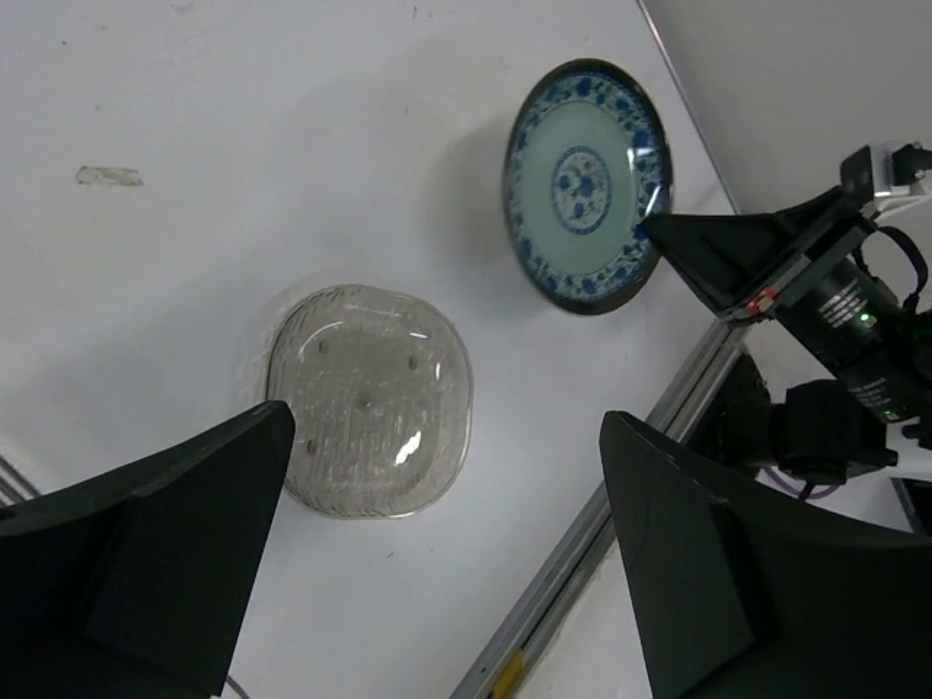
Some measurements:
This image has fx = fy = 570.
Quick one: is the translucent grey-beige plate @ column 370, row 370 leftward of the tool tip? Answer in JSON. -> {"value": true}
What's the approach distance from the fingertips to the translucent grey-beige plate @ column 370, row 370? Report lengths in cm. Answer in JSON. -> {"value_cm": 15.0}
